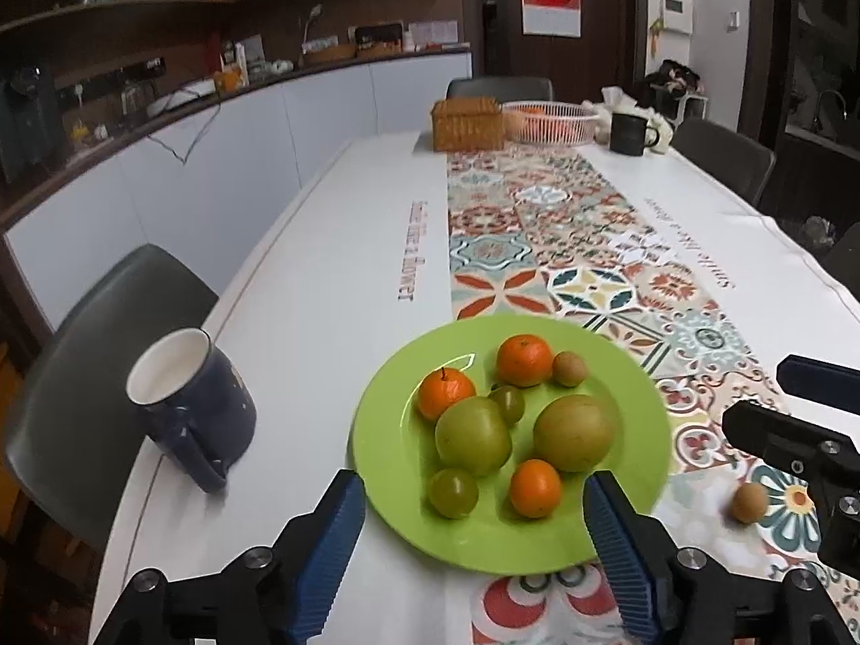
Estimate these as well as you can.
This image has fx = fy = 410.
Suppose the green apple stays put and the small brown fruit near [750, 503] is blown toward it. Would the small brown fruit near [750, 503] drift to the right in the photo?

no

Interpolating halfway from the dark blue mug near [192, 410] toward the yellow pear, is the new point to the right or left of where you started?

right

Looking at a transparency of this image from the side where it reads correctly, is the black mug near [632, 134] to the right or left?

right

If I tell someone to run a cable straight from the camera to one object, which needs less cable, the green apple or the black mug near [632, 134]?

the green apple

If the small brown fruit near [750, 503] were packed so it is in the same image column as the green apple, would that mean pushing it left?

yes

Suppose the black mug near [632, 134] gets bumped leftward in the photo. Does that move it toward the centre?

yes

